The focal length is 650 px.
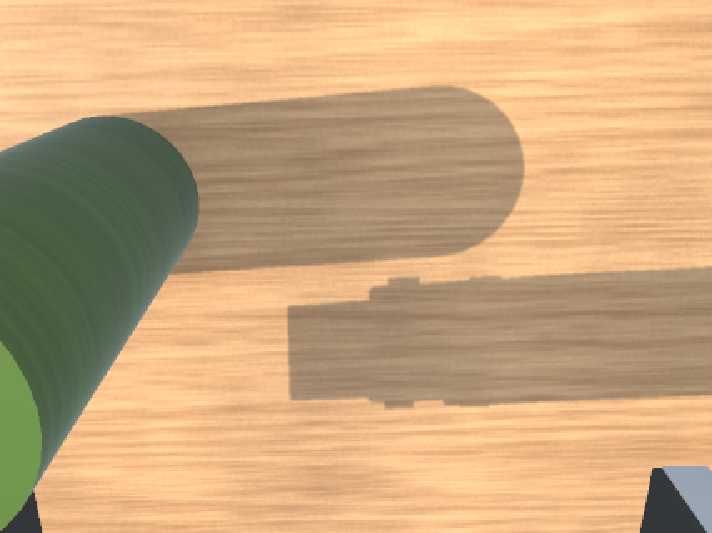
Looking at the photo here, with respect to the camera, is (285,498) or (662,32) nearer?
(662,32)

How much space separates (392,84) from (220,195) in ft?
0.122

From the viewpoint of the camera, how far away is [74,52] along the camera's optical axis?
0.111m

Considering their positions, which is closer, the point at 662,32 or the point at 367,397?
the point at 662,32

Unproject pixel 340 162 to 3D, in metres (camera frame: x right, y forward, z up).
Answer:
(-0.003, 0.119, 0.019)

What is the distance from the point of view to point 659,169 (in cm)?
12.2

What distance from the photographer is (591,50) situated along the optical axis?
0.113 metres

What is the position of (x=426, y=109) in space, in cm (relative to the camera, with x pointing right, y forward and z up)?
(1.2, 11.6, 2.8)

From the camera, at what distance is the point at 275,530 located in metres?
0.149

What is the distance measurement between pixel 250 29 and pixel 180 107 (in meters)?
0.018

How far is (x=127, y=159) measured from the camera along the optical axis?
0.097m

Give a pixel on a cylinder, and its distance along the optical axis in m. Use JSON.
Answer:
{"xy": [34, 305], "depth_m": 0.059}

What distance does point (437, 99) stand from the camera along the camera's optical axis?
0.116 meters

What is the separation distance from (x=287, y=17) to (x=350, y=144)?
24mm

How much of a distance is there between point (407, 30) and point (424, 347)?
6.1 centimetres

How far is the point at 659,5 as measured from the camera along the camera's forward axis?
0.364 ft

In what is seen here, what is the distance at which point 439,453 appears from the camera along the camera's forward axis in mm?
143

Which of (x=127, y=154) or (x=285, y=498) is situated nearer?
(x=127, y=154)
